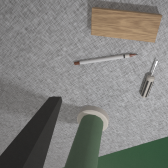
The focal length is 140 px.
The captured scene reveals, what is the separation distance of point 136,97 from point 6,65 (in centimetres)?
33.4

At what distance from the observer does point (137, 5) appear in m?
0.229

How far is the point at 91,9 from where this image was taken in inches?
10.07

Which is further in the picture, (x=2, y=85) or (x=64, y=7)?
(x=2, y=85)

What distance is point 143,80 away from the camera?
30.0 cm

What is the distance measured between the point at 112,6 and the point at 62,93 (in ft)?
0.800

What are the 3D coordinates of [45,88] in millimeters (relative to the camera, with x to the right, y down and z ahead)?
(-100, 13, 392)

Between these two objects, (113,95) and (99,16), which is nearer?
(99,16)

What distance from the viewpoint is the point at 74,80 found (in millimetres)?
352

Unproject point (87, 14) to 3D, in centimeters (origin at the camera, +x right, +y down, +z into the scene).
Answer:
(0.7, -13.1, 26.2)

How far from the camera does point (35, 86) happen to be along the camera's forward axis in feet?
1.305

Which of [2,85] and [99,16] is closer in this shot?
[99,16]

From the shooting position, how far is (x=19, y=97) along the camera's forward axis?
0.438m

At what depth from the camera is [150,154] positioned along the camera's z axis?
5.272 feet

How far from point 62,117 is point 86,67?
19.4cm

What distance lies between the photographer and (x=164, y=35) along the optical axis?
24.0 centimetres

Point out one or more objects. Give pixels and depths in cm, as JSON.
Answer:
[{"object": "screwdriver", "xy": [148, 84], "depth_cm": 28.3}, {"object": "pen", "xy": [104, 59], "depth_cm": 29.2}, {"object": "block", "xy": [125, 24], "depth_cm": 23.0}]

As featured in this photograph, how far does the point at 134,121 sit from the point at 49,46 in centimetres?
29.2
